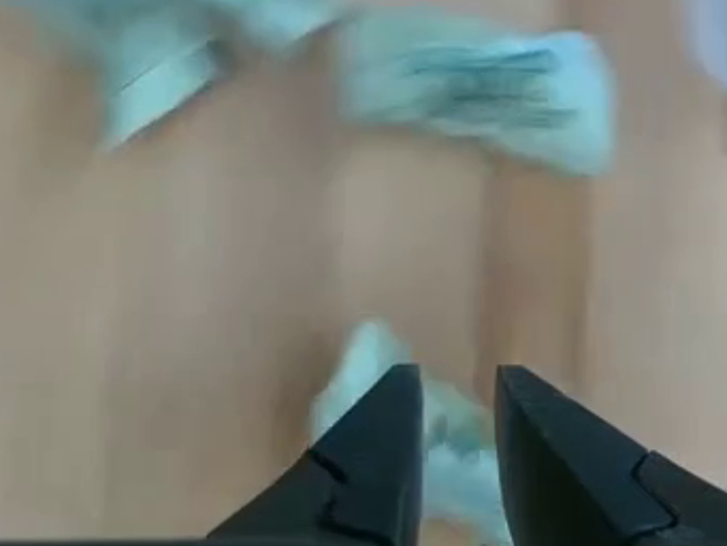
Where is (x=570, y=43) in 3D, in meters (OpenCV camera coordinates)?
(0.046, -0.050, 0.151)

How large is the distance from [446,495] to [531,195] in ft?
0.22

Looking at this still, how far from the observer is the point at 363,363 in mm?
145

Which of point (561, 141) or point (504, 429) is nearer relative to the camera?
point (504, 429)

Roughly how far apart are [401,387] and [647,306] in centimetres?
7.8

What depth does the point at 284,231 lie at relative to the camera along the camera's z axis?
0.15m

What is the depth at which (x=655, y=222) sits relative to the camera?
150 millimetres

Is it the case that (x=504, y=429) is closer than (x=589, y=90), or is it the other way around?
(x=504, y=429)

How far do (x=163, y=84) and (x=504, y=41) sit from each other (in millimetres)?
72

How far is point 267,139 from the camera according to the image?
0.15 meters

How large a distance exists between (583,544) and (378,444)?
0.96 inches

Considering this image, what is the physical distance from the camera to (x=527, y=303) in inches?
5.84

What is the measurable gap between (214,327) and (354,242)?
0.112ft

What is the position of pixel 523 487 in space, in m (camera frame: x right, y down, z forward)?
(0.021, 0.029, 0.091)

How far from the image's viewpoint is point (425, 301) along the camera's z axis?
0.485 ft

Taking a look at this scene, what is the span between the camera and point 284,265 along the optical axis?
5.82 inches

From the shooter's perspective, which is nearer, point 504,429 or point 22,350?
point 504,429

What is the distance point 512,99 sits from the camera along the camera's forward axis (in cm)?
14.5

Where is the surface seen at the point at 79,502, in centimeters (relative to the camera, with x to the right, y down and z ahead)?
(-5.7, 4.7, 14.4)

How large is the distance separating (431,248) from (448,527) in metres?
0.06

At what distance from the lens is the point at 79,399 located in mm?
145
